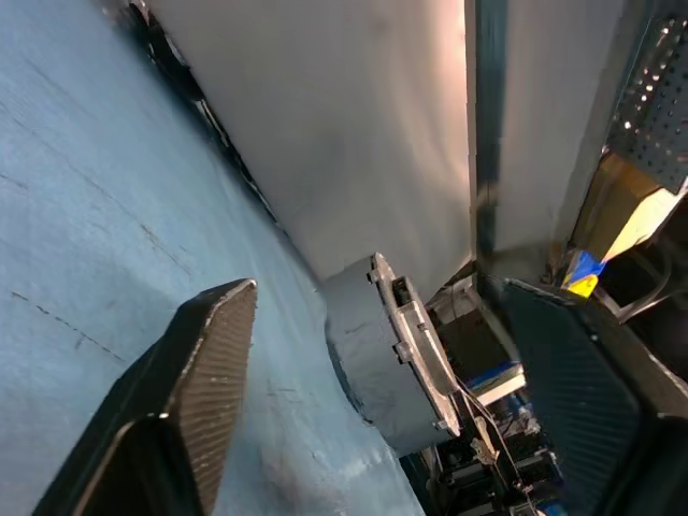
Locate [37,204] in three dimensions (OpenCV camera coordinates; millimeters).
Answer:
(-105, -20, 144)

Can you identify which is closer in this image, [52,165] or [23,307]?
[23,307]

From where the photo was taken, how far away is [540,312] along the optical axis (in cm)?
8.7

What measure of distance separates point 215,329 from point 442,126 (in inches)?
27.12

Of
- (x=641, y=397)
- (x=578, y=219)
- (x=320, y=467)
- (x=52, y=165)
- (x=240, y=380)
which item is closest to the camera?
(x=641, y=397)

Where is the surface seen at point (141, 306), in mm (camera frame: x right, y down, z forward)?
(-83, 19, 174)

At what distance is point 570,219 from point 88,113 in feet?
2.086

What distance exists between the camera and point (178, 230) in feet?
0.869

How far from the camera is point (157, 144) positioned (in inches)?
12.28

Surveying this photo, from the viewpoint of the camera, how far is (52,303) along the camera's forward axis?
0.127 meters

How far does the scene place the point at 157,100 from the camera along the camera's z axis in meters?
0.384

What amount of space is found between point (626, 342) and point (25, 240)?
0.159m

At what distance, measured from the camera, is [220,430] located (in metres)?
0.077

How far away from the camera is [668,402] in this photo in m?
0.060

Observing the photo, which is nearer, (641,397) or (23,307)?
(641,397)

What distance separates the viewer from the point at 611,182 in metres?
0.545

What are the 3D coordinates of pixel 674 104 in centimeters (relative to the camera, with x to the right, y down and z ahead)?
(34.0, -16.2, 42.8)

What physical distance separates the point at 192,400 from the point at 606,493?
6.8 cm

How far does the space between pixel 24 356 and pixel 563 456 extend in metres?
0.128

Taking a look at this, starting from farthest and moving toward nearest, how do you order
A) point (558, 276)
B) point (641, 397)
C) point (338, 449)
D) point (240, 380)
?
point (558, 276)
point (338, 449)
point (240, 380)
point (641, 397)

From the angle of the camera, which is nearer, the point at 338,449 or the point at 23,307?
the point at 23,307

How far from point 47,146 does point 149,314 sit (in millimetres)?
79

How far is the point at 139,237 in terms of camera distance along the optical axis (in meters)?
0.206
